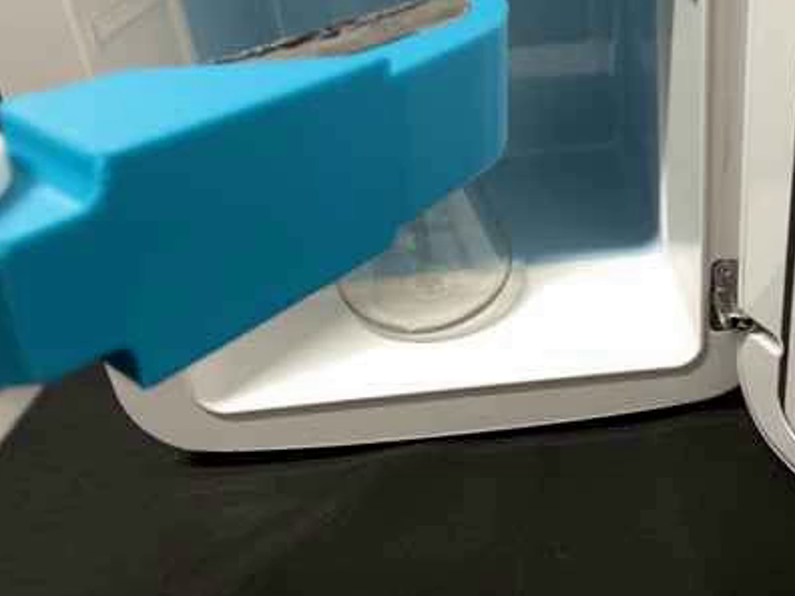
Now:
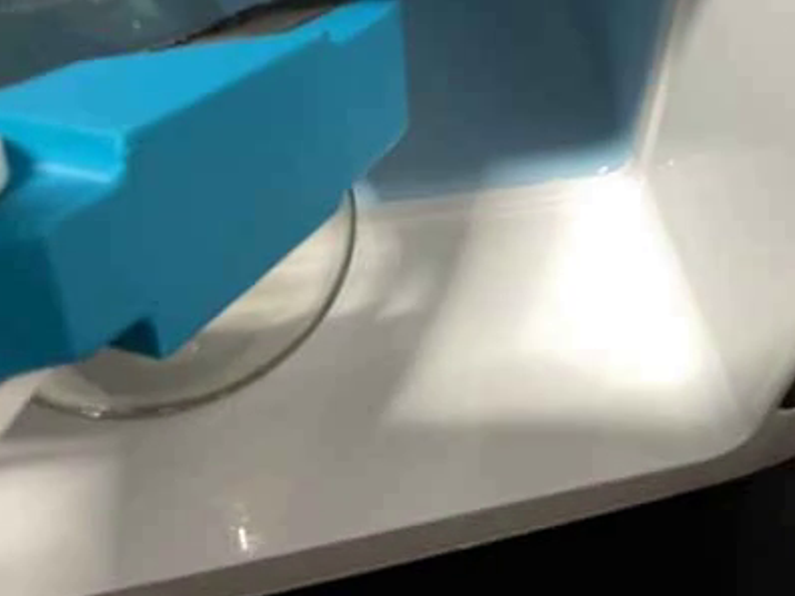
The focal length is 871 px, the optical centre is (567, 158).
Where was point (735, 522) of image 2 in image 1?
[707, 419]
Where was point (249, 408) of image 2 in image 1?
[454, 338]
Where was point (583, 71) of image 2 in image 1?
[641, 211]
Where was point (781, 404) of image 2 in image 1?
[711, 325]
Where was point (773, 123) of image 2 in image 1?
[686, 175]
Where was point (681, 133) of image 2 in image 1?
[672, 212]
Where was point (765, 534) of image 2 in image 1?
[723, 424]
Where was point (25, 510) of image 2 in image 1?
[354, 368]
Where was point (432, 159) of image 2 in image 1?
[553, 248]
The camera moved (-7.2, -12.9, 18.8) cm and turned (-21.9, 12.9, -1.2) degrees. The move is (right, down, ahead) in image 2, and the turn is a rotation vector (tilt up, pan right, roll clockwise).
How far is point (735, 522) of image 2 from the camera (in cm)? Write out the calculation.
Match in image 1: (707, 419)
Lens distortion: small
With the camera's turn undone = (707, 419) rotated by (21.9, -12.9, 1.2) degrees = (504, 77)
Disparity in y = 77 - 522 = -445 px
Pixels from centre = 77 - 158 = -81 px
Depth = (focal length * move down - pixels from centre * move ahead) / disparity = (871 * (-12.9) - (-81) * 18.8) / (-445) = (-11235.9 - (-1522.8)) / (-445) = -9713.1 / (-445) = 21.8 cm
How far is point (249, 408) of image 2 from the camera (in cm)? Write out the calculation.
Match in image 1: (454, 338)
Lens distortion: small
With the camera's turn undone = (454, 338) rotated by (21.9, -12.9, 1.2) degrees = (243, -5)
Disparity in y = -5 - 408 = -413 px
Pixels from centre = -5 - 158 = -163 px
Depth = (focal length * move down - pixels from centre * move ahead) / disparity = (871 * (-12.9) - (-163) * 18.8) / (-413) = (-11235.9 - (-3064.4)) / (-413) = -8171.5 / (-413) = 19.8 cm
